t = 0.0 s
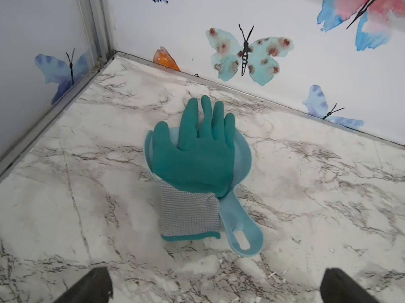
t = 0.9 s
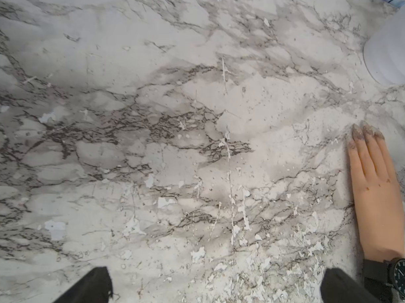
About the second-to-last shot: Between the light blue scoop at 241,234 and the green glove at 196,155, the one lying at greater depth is the green glove.
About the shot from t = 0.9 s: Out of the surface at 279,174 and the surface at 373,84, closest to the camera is the surface at 279,174.
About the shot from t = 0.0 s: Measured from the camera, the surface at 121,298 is 22 cm away.
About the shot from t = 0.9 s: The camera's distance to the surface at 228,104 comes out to 27 cm.
